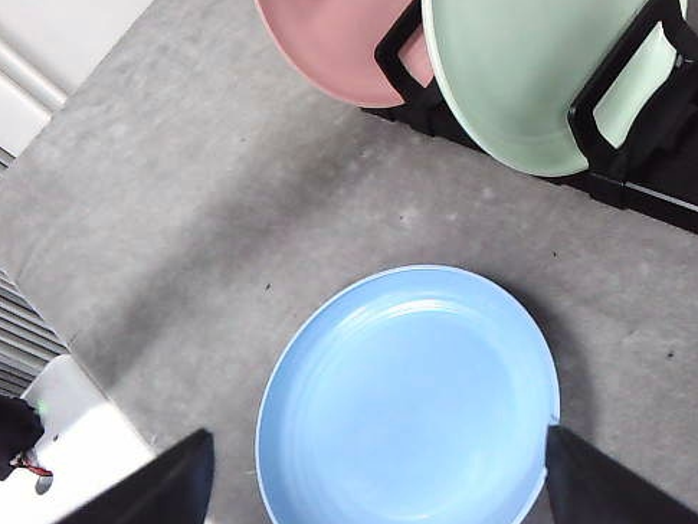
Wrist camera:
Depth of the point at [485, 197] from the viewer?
It's 46.3 cm away.
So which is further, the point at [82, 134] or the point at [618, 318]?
It's the point at [82, 134].
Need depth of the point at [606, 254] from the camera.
Depth: 39.8 cm.
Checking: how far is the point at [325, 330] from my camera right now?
I'd estimate 44.2 cm.
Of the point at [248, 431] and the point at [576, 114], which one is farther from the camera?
It would be the point at [248, 431].
